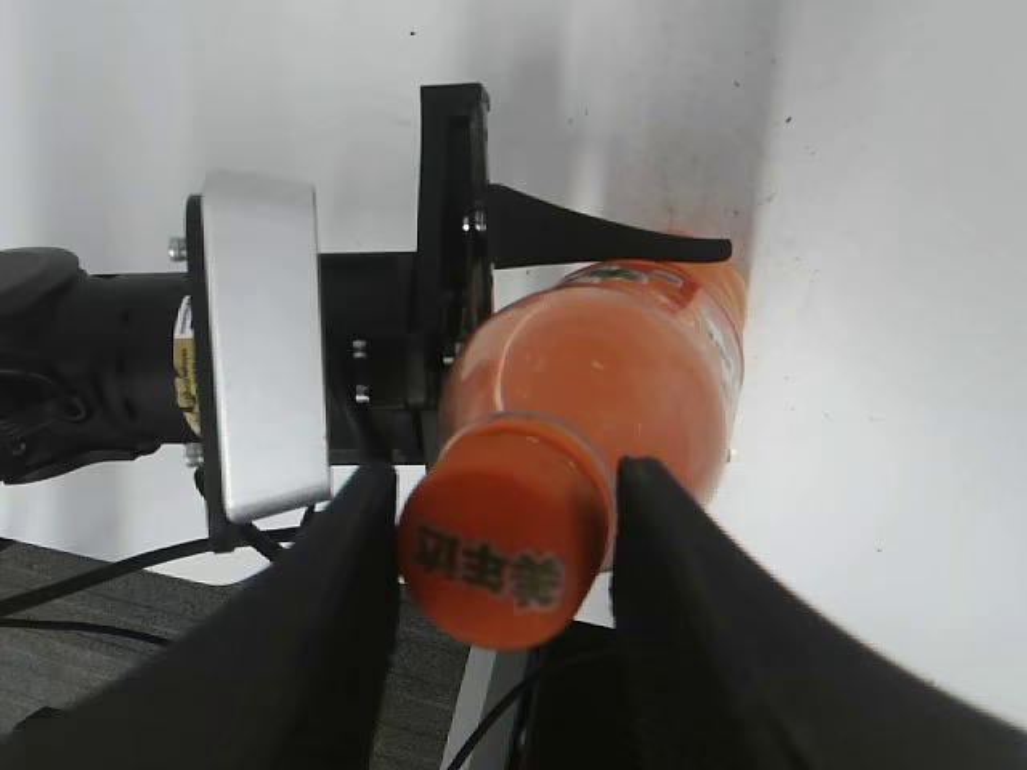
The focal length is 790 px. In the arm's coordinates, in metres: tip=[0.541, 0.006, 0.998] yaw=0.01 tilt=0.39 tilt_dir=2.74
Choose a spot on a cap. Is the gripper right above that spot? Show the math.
Cap: pixel (506, 554)
Going straight down, the gripper lands at: (509, 521)
Offset right in the picture ≈ 0.005 m
Offset up in the picture ≈ 0.003 m
Picture right, in the arm's axes = (cos(yaw), sin(yaw)) = (cos(0.01), sin(0.01)) = (1.000, 0.010)
Picture up, in the arm's axes = (-sin(yaw), cos(yaw)) = (-0.010, 1.000)
Move = offset right × picture right + offset up × picture up = 0.005 × (1.000, 0.010) + 0.003 × (-0.010, 1.000) = (0.005, 0.003) m
Goal = tip + move = (0.541, 0.006) + (0.005, 0.003) = (0.546, 0.009) m
Length of the move = √(0.005² + 0.003²) = 0.006 m
Lined up (within 0.02 m)? 0.006 < 0.02, so yes
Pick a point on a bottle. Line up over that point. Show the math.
Bottle: pixel (626, 355)
Going straight down, the gripper lands at: (509, 521)
Offset right in the picture ≈ 0.011 m
Offset up in the picture ≈ 0.019 m
Picture right, in the arm's axes = (cos(yaw), sin(yaw)) = (cos(0.01), sin(0.01)) = (1.000, 0.010)
Picture up, in the arm's axes = (-sin(yaw), cos(yaw)) = (-0.010, 1.000)
Move = offset right × picture right + offset up × picture up = 0.011 × (1.000, 0.010) + 0.019 × (-0.010, 1.000) = (0.011, 0.019) m
Goal = tip + move = (0.541, 0.006) + (0.011, 0.019) = (0.552, 0.025) m
Length of the move = √(0.011² + 0.019²) = 0.022 m
Lined up already (within 0.02 m)? 0.022 ≥ 0.02, so no
